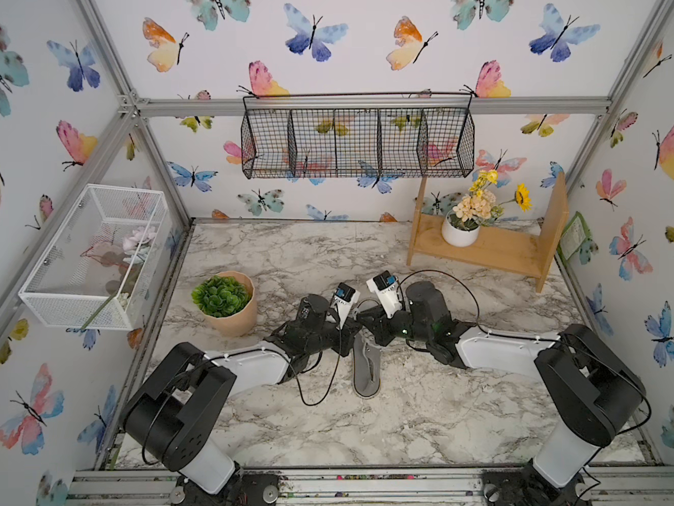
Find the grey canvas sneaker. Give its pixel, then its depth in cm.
(366, 358), 89.2 cm
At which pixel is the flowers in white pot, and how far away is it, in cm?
(480, 207), 92.4 cm
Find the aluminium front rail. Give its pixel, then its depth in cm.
(87, 497), 76.3 cm
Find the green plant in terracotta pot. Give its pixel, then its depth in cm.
(228, 298), 90.5 cm
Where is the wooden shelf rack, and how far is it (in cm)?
(530, 249), 106.5 cm
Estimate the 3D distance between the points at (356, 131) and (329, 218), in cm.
34.3
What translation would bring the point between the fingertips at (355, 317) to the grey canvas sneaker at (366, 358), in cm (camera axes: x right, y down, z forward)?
2.6, 9.8, 1.4
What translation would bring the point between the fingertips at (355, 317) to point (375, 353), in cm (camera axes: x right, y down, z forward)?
4.7, 8.8, 2.0
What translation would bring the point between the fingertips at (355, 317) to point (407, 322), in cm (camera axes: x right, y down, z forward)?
10.3, -0.5, -10.3
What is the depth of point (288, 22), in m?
0.833
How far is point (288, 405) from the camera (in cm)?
86.9
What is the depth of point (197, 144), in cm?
105.4
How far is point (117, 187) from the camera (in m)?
0.756
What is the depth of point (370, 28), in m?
0.853
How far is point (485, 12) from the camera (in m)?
0.824
